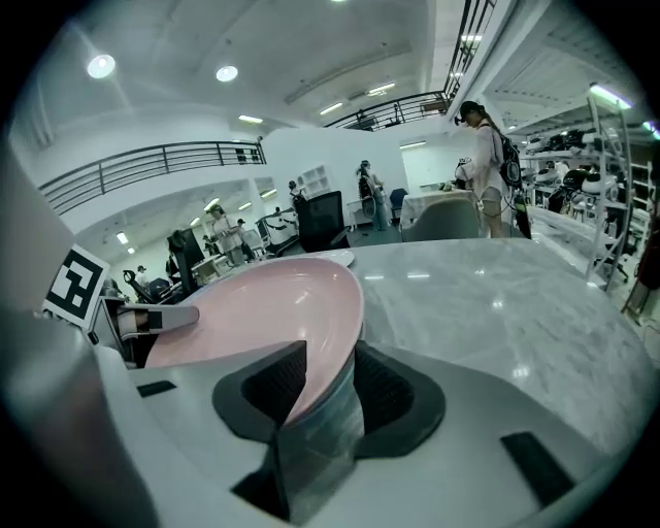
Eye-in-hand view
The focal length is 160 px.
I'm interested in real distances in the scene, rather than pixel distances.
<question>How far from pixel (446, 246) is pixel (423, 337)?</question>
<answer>The real-world distance between pixel (423, 337) and pixel (446, 246) is approximately 258 mm.</answer>
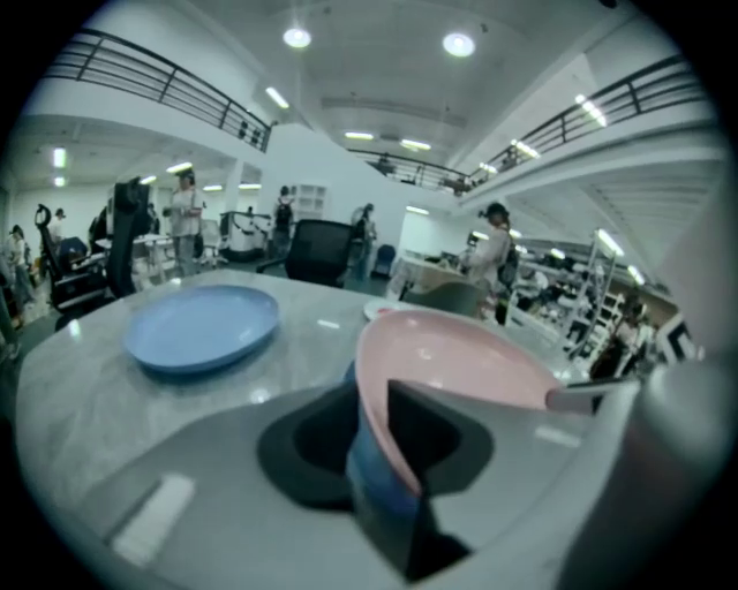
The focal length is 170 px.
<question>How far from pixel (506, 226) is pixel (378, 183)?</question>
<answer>The real-world distance between pixel (378, 183) and pixel (506, 226) is approximately 3168 mm.</answer>
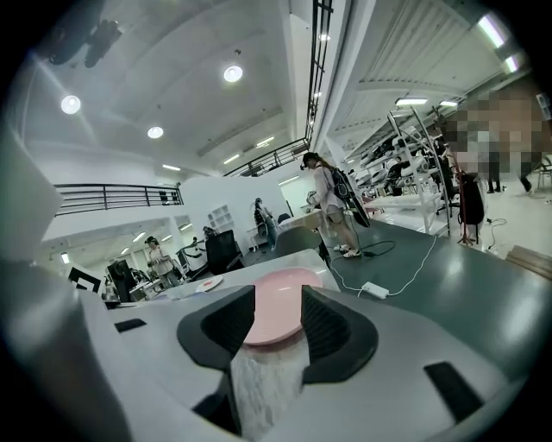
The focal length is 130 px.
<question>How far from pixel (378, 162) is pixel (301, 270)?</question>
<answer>The real-world distance between pixel (301, 270) and pixel (378, 162) is approximately 2370 mm.</answer>
